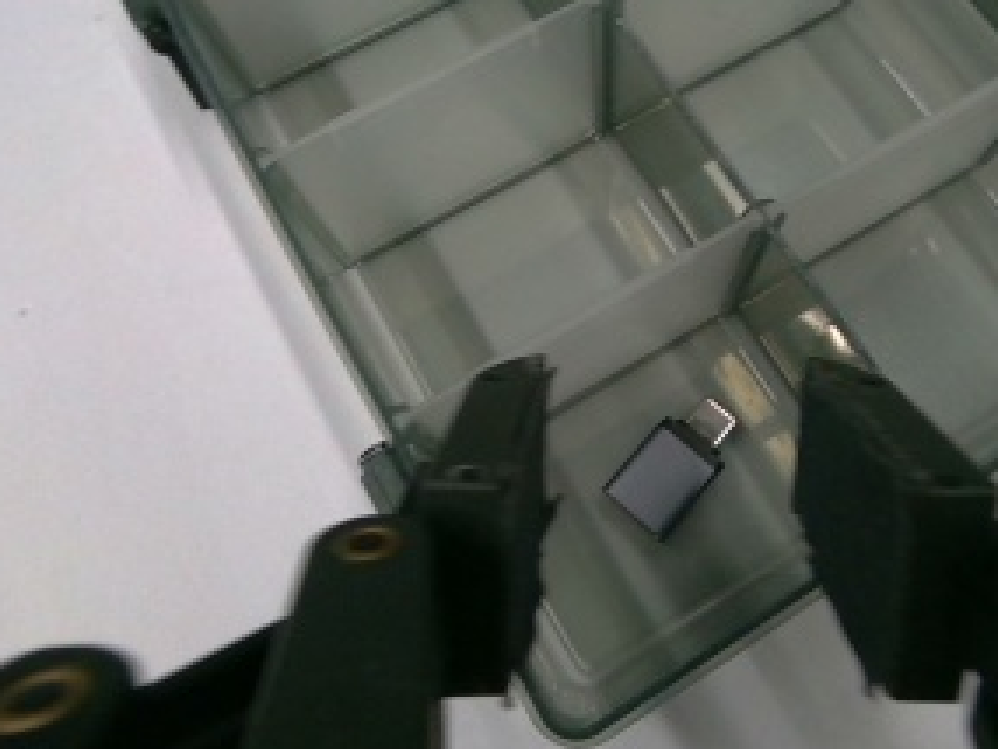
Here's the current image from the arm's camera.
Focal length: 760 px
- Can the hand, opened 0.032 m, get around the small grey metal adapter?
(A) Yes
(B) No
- A
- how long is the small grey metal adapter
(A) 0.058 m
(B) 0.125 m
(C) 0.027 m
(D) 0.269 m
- C
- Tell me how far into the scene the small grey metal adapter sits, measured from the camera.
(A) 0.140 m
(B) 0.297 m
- A
